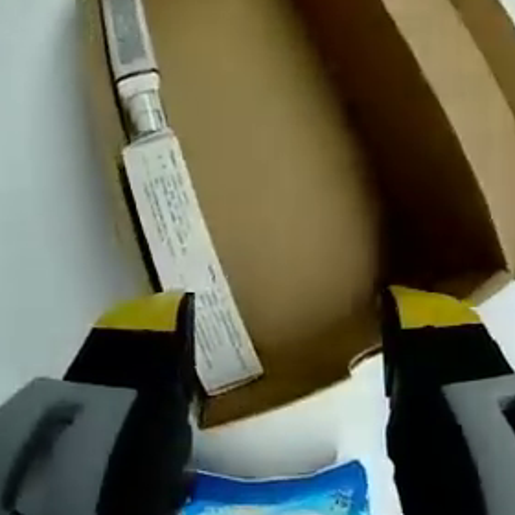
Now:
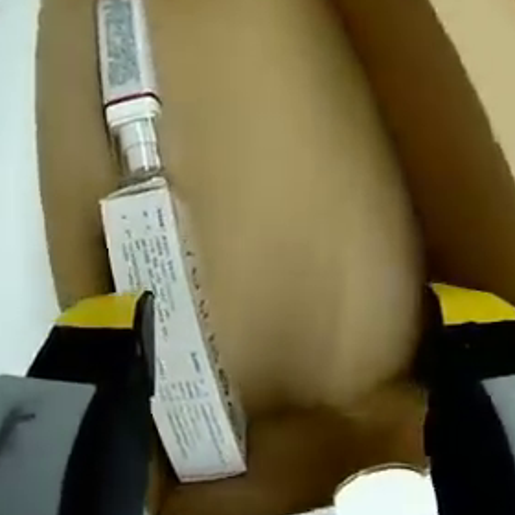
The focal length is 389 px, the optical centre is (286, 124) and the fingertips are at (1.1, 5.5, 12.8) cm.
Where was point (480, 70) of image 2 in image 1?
[423, 54]
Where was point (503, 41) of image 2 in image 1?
[435, 29]
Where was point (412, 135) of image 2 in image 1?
[369, 106]
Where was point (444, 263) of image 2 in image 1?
[402, 207]
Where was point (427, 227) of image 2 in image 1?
[384, 178]
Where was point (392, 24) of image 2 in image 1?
[350, 17]
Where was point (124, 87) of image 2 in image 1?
[132, 65]
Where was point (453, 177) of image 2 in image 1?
[405, 134]
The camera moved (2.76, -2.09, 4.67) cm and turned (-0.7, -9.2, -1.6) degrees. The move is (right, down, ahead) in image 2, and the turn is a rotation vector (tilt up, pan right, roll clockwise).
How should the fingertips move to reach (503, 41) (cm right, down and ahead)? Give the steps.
Same point in image 1: (435, 29)
Lens distortion: noticeable, but triangulation still works here
Without the rotation = (435, 29) rotated by (0.7, 9.2, 1.6) degrees = (516, 22)
Disparity in y = 22 - 41 = -19 px
Pixels from centre = 22 - 124 = -102 px
Depth = (focal length * move down - pixels from centre * move ahead) / disparity = (389 * (-2.09) - (-102) * 4.67) / (-19) = (-813.01 - (-476.34)) / (-19) = -336.67 / (-19) = 17.7 cm
Right of the camera ≈ 11.3 cm
Down from the camera ≈ -4.3 cm
Offset = (right, down, depth) - fingertips = (11.3, -4.3, 17.7) - (1.1, 5.5, 12.8) = (10.2, -9.8, 4.9) cm
Would closing now pinch that exact spot? no
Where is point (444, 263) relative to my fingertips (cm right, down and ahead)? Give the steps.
Same point in image 1: (402, 207)
Lens distortion: too large to triangulate
Depth ≈ 17.2 cm
Right of the camera ≈ 7.8 cm
Down from the camera ≈ 6.9 cm
Offset = (right, down, depth) - fingertips = (7.8, 6.9, 17.2) - (1.1, 5.5, 12.8) = (6.7, 1.4, 4.4) cm
Would closing now pinch that exact spot? no
